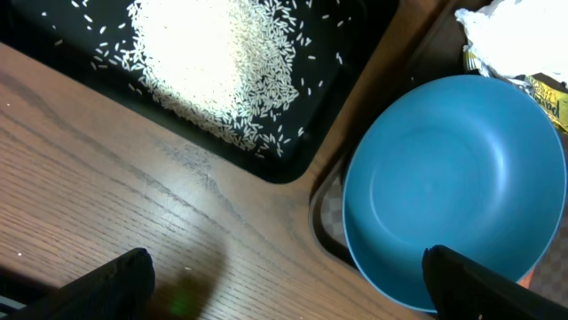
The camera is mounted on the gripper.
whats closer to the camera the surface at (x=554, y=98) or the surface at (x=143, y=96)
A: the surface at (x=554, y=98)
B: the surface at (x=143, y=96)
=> B
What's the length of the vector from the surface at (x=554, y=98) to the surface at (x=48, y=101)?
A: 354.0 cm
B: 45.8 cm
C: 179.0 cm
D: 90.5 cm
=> B
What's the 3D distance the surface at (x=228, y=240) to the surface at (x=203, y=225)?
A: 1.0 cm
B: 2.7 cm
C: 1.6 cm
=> B
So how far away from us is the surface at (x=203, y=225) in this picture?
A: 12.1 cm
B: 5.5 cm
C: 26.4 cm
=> C
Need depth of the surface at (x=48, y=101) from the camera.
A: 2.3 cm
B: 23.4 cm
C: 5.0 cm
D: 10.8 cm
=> B
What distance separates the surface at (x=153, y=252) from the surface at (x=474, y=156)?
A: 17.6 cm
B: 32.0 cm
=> B
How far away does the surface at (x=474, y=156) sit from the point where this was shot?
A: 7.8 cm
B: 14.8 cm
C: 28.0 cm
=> C
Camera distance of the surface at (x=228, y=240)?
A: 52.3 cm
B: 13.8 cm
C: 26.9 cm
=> C
